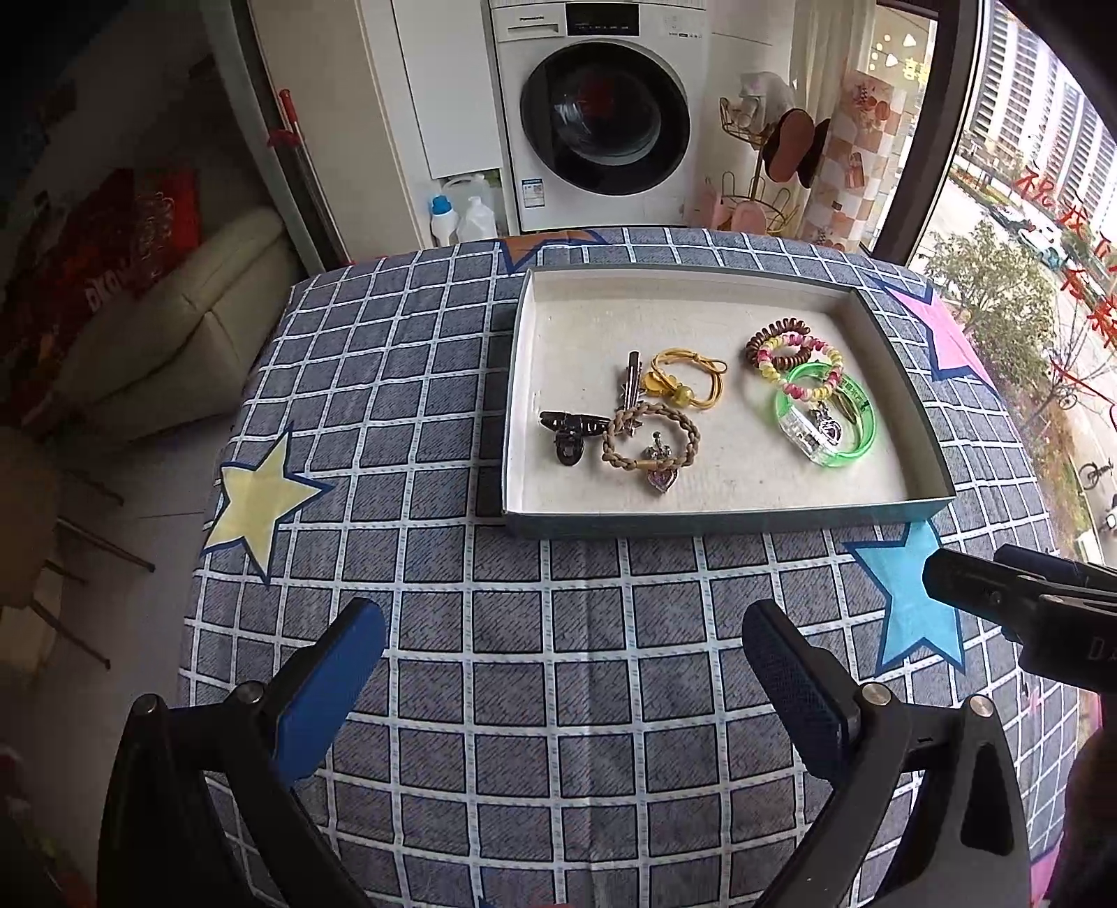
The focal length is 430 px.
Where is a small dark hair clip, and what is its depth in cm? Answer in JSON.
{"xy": [572, 430], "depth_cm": 25.2}
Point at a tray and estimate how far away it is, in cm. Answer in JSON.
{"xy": [579, 320], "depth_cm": 32.2}
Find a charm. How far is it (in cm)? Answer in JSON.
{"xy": [661, 480], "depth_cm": 24.6}
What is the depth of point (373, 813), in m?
0.17
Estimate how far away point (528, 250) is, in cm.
37.5
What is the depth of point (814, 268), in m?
0.36
